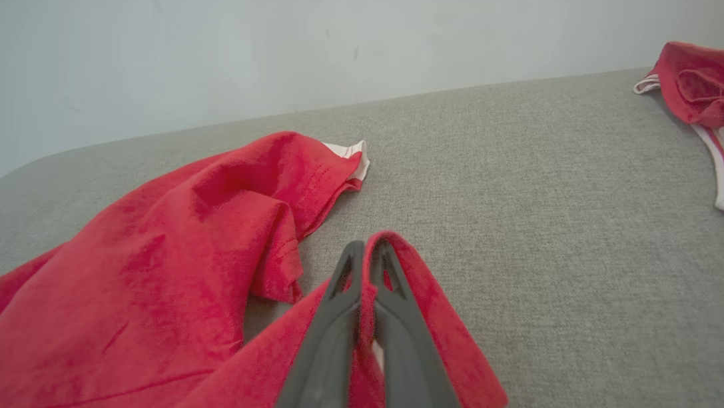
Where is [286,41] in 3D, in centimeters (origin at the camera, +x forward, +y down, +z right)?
(49.7, -23.1, -10.8)

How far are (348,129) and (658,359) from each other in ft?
0.867

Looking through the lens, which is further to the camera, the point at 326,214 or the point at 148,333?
the point at 326,214

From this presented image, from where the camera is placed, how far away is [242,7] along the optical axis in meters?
0.480

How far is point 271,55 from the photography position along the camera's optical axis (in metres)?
0.514

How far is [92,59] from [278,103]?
327 millimetres

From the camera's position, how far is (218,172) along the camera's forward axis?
19.0cm

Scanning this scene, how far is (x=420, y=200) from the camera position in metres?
0.198

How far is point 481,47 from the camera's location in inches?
17.64

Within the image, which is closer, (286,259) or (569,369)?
(569,369)

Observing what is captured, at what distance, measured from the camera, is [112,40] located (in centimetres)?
55.0

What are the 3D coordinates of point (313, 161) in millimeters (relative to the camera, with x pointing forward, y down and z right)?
(211, -27, -30)

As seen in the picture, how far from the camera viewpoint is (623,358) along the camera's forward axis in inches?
4.20

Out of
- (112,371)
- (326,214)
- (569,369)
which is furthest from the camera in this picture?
(326,214)

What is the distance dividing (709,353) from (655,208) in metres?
0.075

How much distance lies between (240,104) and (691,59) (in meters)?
0.562

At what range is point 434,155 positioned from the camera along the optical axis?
0.764ft

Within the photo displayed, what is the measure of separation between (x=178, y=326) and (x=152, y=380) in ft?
0.077

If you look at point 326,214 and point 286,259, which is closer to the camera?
point 286,259

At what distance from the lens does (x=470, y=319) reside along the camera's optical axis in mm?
133

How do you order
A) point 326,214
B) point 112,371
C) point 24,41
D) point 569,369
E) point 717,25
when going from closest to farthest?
point 569,369, point 112,371, point 326,214, point 717,25, point 24,41

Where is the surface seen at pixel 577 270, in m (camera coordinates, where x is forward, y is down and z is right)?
(0.137, 0.029, 0.096)

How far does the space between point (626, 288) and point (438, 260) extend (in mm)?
80
